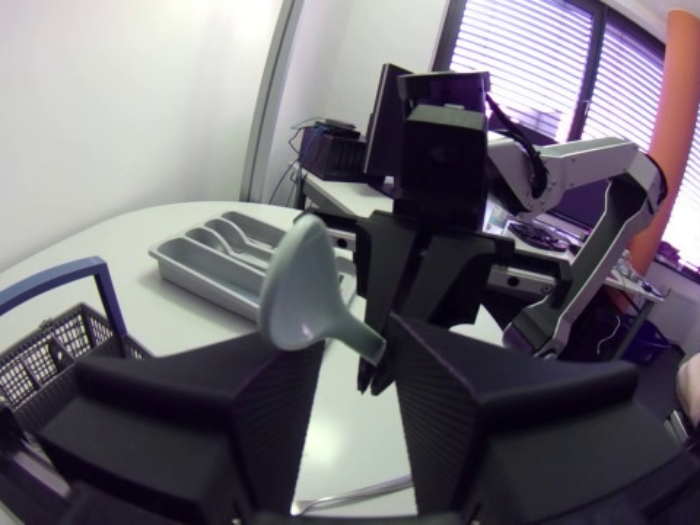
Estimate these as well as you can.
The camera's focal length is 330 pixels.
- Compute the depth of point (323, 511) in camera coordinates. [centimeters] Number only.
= 27.7
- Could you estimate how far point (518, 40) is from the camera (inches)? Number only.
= 70.8
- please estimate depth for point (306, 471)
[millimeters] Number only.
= 318
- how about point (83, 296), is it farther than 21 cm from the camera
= yes
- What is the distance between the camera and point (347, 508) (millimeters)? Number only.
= 285
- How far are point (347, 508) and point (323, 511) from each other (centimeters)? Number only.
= 2.7
